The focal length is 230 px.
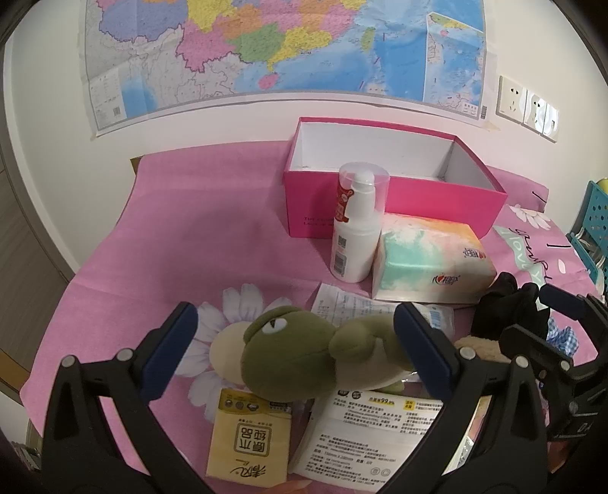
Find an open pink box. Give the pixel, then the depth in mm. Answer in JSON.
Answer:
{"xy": [421, 197], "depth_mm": 222}

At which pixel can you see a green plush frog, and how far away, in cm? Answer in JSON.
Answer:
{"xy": [293, 353], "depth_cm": 12.2}

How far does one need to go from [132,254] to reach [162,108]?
12.43 inches

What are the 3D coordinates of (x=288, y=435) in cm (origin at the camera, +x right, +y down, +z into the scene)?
(-0.4, 13.0, 11.4)

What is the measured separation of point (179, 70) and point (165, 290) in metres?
0.400

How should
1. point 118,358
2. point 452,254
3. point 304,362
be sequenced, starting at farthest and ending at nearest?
1. point 452,254
2. point 304,362
3. point 118,358

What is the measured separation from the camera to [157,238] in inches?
11.66

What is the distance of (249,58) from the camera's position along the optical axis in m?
0.309

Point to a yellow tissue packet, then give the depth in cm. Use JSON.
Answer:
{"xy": [251, 437], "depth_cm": 10.9}

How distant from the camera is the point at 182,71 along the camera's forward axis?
0.323m

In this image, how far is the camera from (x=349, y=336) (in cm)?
12.3

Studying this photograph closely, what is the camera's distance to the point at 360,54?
0.284m

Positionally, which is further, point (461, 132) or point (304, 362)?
point (461, 132)

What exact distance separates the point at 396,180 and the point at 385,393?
192 millimetres

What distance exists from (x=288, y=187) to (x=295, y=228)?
0.060 meters

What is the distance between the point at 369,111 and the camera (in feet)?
1.157

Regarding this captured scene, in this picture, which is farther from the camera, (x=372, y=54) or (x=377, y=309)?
(x=372, y=54)

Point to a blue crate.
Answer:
(593, 228)

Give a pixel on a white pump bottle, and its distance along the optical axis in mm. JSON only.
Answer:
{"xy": [355, 236], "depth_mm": 197}

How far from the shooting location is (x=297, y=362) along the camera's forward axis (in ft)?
0.391

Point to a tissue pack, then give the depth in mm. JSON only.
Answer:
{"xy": [429, 262], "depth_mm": 177}

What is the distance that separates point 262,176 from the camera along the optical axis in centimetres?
41.1

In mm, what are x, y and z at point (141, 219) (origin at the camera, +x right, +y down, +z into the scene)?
(-262, -32, 336)
